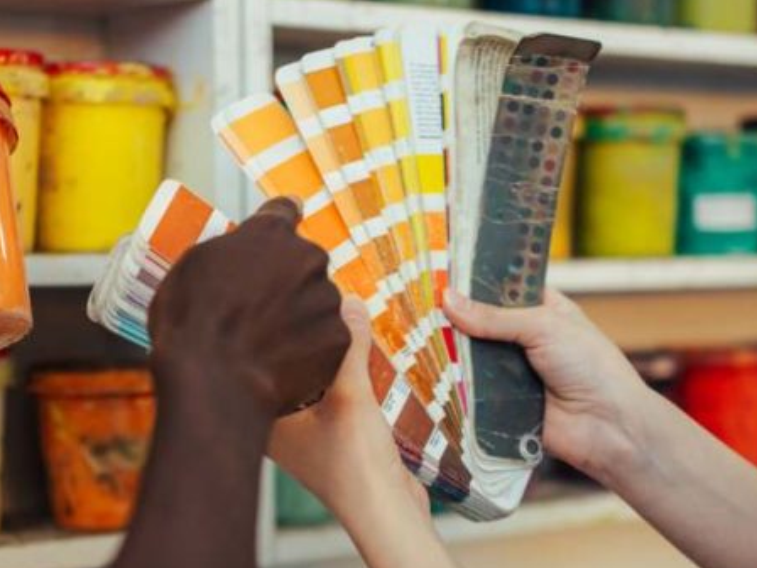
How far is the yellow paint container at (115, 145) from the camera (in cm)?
155.5
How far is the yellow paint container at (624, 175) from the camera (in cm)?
196.1
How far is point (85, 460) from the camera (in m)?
1.60
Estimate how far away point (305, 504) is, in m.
1.74
